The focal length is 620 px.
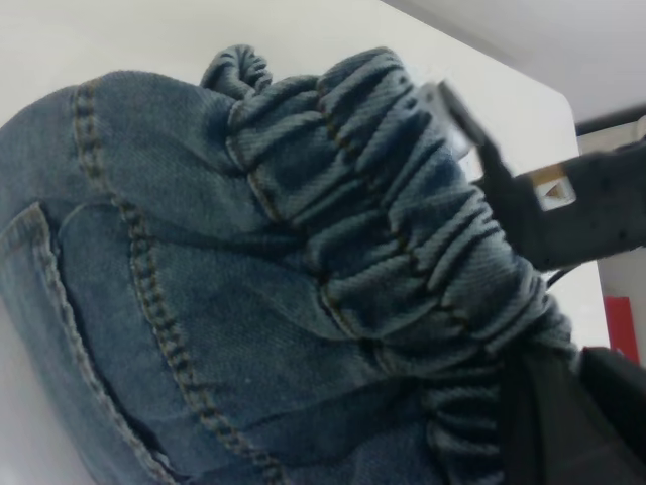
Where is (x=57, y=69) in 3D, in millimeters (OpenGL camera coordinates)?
(-153, 102, -351)

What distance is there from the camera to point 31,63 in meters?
0.342

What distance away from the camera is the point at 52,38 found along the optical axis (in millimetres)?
352

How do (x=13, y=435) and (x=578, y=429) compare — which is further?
(x=13, y=435)

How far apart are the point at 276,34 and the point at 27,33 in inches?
7.25

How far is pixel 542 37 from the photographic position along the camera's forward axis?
2.522 feet

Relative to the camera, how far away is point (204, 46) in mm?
421

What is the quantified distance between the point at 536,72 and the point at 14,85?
703mm

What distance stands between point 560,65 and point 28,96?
70.2 cm

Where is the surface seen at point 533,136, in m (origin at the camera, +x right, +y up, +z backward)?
(0.233, 0.129, -0.712)

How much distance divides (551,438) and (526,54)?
0.799m

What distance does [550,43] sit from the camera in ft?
2.566

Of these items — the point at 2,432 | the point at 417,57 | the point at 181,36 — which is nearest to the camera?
the point at 2,432

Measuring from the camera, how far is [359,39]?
537mm

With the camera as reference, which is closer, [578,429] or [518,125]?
[578,429]

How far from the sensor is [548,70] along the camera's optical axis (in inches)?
33.24

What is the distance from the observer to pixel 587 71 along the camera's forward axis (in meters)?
0.849
